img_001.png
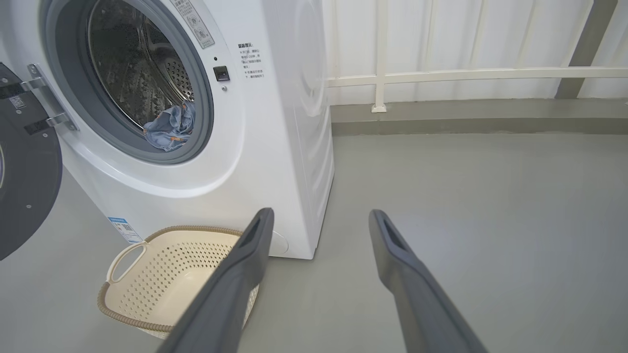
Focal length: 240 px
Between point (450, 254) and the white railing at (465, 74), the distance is 77 centimetres.
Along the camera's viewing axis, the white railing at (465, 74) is 95 centimetres out.
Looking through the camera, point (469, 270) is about 50 centimetres away.
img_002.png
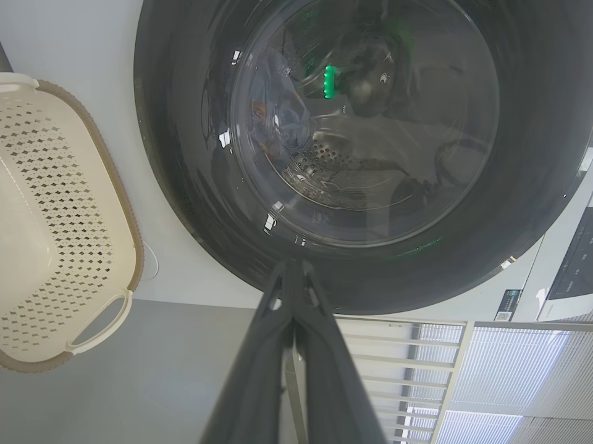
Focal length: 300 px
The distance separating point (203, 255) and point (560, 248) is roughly 48 centimetres.
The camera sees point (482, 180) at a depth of 32 centimetres.
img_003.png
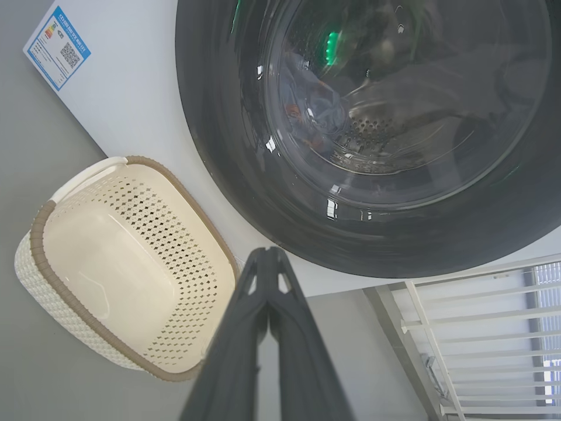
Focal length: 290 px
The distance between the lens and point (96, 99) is 41 centimetres.
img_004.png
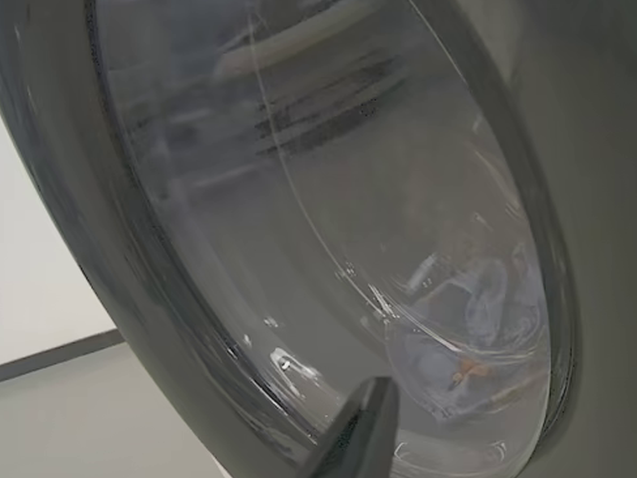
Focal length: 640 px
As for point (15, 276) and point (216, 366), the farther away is point (15, 276).
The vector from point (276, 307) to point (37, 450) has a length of 99 centimetres.
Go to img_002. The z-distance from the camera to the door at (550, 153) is 27 centimetres.
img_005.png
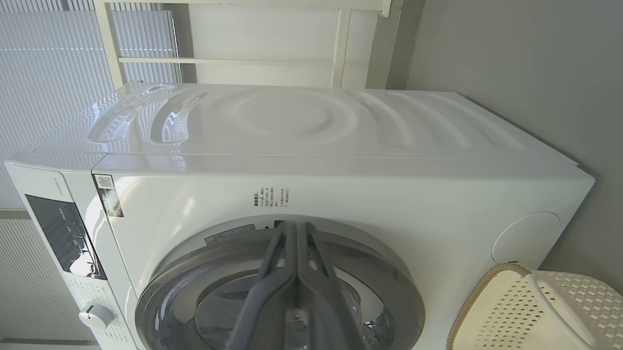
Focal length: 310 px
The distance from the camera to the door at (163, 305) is 41 centimetres.
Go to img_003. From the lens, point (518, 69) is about 27 centimetres away.
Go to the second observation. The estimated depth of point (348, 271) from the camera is 38 centimetres.
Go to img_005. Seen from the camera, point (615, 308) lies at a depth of 35 centimetres.
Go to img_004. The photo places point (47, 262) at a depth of 147 centimetres.
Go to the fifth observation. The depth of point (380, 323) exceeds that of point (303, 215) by 9 centimetres.
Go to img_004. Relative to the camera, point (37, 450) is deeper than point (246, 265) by 82 centimetres.
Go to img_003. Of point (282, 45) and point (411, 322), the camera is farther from point (411, 322).
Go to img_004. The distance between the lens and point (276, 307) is 41 centimetres.
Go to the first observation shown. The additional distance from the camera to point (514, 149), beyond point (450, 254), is 33 centimetres.
